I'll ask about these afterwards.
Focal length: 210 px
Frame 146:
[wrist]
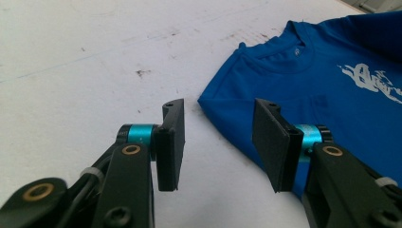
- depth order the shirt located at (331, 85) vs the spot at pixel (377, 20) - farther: the spot at pixel (377, 20)
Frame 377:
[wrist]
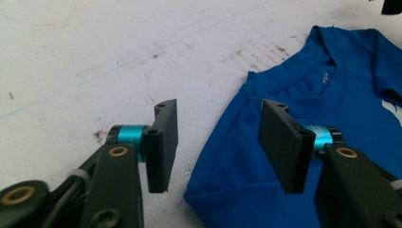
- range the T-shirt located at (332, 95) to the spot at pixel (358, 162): 14.0 cm
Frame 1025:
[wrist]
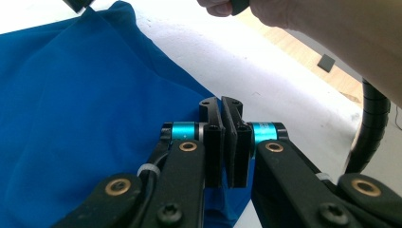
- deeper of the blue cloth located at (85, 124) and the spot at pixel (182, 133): the blue cloth located at (85, 124)
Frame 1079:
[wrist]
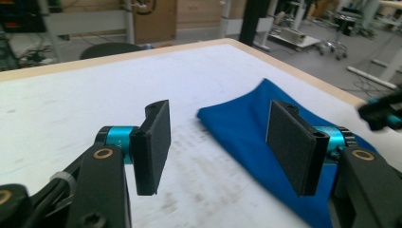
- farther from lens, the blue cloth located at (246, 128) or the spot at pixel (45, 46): the spot at pixel (45, 46)
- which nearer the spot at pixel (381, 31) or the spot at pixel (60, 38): the spot at pixel (60, 38)
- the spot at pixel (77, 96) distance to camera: 33.1 cm
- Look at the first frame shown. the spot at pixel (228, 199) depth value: 13.1 cm
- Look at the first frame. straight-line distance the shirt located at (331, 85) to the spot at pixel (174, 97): 18.4 cm
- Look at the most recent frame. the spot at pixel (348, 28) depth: 338.0 cm
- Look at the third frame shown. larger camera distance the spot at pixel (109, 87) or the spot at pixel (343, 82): the spot at pixel (343, 82)
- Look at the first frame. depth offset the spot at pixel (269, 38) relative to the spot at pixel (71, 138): 15.2 cm
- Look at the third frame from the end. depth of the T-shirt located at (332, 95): 18.2 cm
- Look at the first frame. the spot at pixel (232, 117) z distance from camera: 16.3 cm
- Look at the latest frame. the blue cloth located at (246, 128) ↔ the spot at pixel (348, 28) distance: 415.0 cm
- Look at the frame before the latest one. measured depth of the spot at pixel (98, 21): 18.6 cm
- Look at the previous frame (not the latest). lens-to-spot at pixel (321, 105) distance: 22.3 cm
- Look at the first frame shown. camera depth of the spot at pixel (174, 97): 17.5 cm
